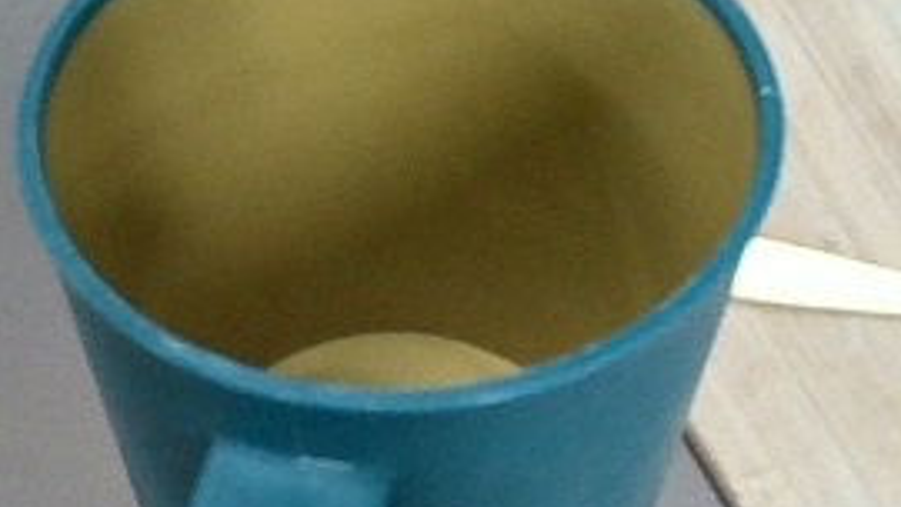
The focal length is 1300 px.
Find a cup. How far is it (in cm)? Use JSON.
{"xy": [398, 158], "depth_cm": 19.0}
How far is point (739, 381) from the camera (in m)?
0.462
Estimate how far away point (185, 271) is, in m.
0.187
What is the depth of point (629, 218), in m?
0.173
